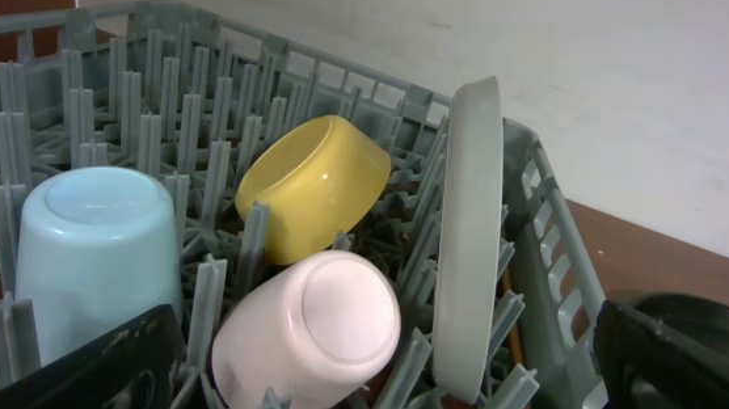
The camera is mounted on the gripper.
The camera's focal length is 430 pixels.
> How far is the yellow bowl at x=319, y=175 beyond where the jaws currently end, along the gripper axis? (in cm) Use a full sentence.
The approach depth from the fingertips to the yellow bowl at x=319, y=175 is about 16.8 cm.
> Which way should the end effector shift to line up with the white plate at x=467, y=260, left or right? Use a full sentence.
The side of the gripper that the white plate at x=467, y=260 is on is the right.
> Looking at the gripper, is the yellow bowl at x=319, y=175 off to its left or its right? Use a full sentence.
Compared with the jaws, the yellow bowl at x=319, y=175 is off to the left.
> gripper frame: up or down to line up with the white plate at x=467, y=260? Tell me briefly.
Move the gripper down.
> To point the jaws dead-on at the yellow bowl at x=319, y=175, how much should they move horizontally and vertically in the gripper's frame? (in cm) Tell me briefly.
Move 4.5 cm left and 4.5 cm down.
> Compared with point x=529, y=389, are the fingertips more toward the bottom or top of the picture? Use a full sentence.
The fingertips are nearer the top of the picture than point x=529, y=389.
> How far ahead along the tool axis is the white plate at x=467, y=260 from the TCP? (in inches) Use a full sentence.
Projected onto the approach axis, the distance from the fingertips to the white plate at x=467, y=260 comes to 2.7 in.
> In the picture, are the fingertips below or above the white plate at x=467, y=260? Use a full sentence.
In the picture, the fingertips are below the white plate at x=467, y=260.
